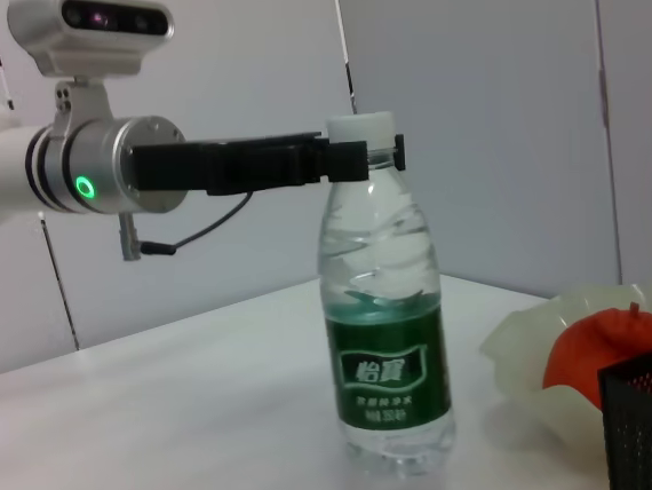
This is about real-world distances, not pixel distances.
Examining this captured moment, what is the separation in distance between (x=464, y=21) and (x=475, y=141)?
11.9 cm

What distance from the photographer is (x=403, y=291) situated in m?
0.339

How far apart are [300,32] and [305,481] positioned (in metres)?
0.606

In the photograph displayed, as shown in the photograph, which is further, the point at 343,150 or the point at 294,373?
the point at 294,373

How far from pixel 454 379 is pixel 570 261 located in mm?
191

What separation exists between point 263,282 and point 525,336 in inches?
18.87

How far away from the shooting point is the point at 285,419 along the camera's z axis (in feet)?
1.697

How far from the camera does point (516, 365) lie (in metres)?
0.443

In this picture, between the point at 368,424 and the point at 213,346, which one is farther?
the point at 213,346

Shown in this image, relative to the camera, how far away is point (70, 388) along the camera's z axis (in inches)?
26.46

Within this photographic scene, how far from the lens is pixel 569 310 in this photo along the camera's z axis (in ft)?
1.629

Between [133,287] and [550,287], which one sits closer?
[550,287]

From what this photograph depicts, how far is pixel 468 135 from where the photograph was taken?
2.392ft

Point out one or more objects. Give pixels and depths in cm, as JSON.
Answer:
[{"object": "upright bottle", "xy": [387, 326], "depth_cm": 33.8}]

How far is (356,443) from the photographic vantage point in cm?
36.1

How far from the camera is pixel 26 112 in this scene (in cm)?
77.0

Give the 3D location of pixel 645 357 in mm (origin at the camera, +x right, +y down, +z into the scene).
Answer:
(122, 43, 263)

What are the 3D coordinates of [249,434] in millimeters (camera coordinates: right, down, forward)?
(-55, 138, 504)
